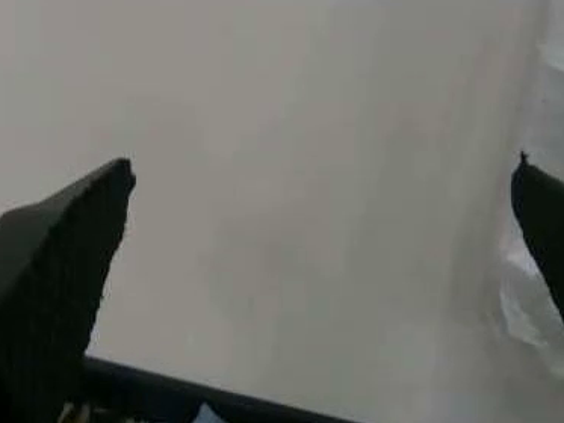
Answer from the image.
How far would I have to move to get from the point at column 416, row 80 to the point at column 477, row 351 in a straight line? In meters, please. Just the number.
Answer:
0.207
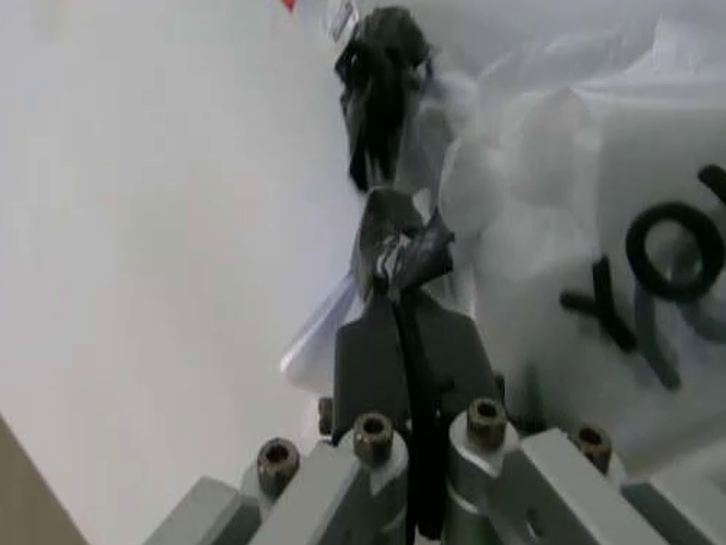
How far would I have to move to get from the point at column 42, row 344 to the point at column 391, row 68 in a straight line? In meters, please. Just the number.
Answer:
0.559
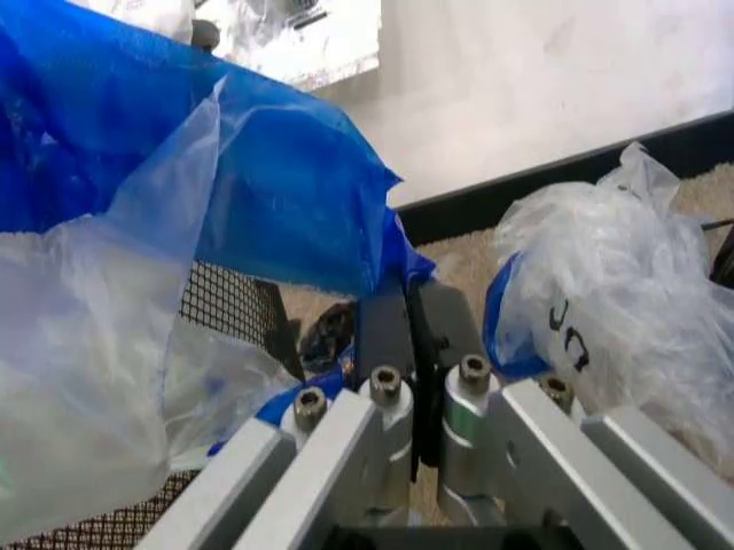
How far would I have to move to get from the point at column 560, row 103 to the point at column 684, row 100 in a straight line? In meters, please. Just the number.
Answer:
0.130
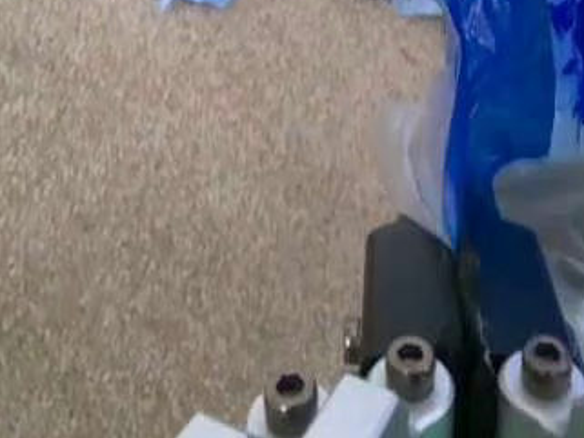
How far would I have to move to get from the point at column 197, row 362 to the point at column 164, row 249 in a straight line? In meters, please. Just the number.
Answer:
0.047
